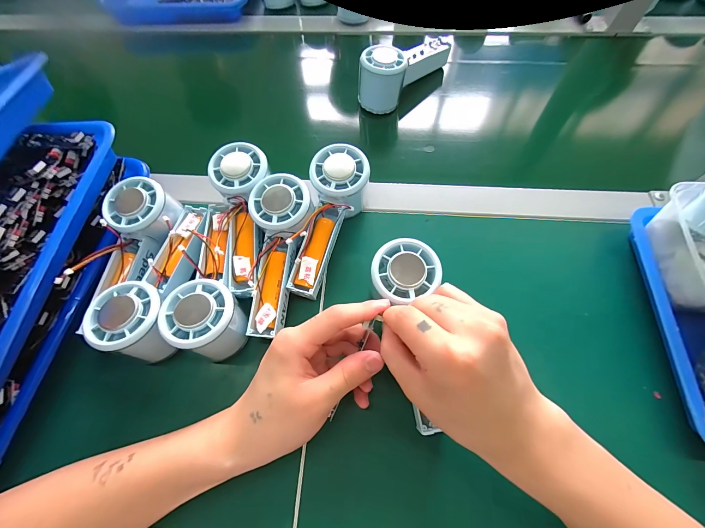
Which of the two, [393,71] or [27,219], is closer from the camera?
[27,219]

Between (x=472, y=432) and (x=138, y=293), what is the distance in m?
0.273

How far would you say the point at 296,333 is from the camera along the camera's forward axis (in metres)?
0.219

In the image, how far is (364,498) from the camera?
0.799 feet

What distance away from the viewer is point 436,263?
9.93 inches

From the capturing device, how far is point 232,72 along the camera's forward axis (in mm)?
978

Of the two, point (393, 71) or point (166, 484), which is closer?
point (166, 484)

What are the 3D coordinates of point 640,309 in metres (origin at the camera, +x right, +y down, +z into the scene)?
(0.267, 0.042, 0.281)

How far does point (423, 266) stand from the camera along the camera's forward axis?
249 millimetres

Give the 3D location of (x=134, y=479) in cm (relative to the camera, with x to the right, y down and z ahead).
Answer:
(-14.4, 14.2, 20.1)

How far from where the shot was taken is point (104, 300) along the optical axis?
0.817ft

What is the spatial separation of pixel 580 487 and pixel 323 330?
7.17 inches

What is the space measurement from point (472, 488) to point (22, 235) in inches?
17.06

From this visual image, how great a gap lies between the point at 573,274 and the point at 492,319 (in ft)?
0.677

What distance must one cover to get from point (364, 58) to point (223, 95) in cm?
84.4

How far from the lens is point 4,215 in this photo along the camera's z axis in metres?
0.257

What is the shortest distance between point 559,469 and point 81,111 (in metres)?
1.354

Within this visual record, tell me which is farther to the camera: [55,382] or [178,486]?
[55,382]

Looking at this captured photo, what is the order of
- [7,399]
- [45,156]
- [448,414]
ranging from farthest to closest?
1. [45,156]
2. [7,399]
3. [448,414]

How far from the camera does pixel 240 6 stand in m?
0.495

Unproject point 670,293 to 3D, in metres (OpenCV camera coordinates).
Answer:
(0.278, 0.026, 0.266)

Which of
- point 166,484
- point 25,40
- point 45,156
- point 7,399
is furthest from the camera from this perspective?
point 25,40

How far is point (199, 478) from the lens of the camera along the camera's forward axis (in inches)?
8.22
